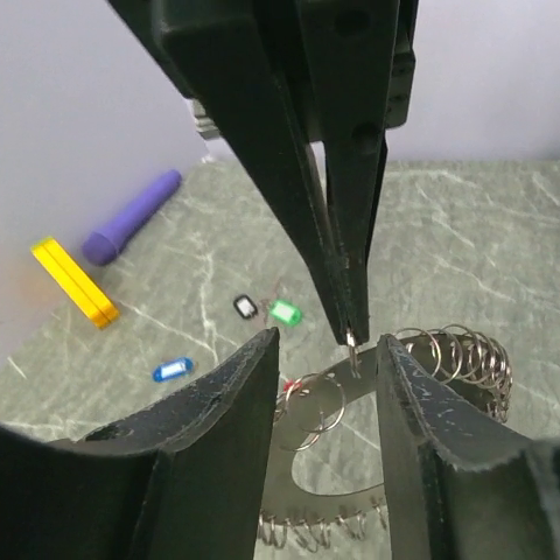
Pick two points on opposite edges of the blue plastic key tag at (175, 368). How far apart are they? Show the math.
Actual span ≈ 5.0 cm
Edges: (152, 376), (193, 363)
Span in the image = √((193 - 152)² + (376 - 363)²) = 43 px
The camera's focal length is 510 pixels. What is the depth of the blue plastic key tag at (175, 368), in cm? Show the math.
Depth = focal length · actual span / span in the image = 510 · 5.0 / 43 = 59.3 cm
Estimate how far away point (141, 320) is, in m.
0.666
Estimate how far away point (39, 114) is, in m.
0.682
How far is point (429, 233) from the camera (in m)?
0.655
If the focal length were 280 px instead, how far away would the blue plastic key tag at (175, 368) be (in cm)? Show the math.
Depth = focal length · actual span / span in the image = 280 · 5.0 / 43 = 32.6 cm
